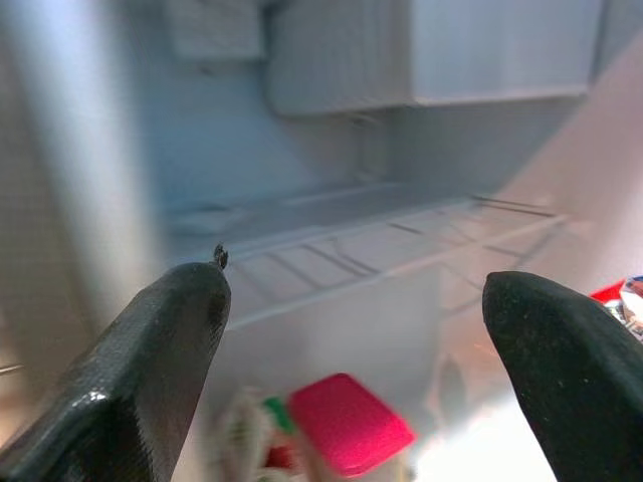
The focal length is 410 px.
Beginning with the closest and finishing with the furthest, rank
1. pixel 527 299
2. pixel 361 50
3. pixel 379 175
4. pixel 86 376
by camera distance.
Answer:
pixel 86 376
pixel 527 299
pixel 361 50
pixel 379 175

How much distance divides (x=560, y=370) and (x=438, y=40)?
0.23 meters

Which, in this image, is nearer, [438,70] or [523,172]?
[438,70]

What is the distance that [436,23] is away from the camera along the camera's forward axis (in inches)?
9.44

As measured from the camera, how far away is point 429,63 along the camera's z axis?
246 millimetres

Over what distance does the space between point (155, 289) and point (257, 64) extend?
40.3cm

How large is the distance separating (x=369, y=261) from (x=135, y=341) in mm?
263

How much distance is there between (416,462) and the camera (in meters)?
0.33

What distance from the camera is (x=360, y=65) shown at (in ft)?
0.96

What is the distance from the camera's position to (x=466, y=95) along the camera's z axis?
0.27 meters

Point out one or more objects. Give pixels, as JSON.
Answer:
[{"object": "red-lidded container", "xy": [353, 422]}]

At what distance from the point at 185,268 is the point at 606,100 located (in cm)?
35.9

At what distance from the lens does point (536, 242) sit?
0.40 m

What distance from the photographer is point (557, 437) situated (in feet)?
0.24

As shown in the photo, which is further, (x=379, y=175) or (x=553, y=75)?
(x=379, y=175)

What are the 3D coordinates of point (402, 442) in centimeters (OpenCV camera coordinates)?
(5.5, 14.0, 28.6)

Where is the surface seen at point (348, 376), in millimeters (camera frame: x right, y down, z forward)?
(20, 113, 347)

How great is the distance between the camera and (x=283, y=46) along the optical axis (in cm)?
38.3
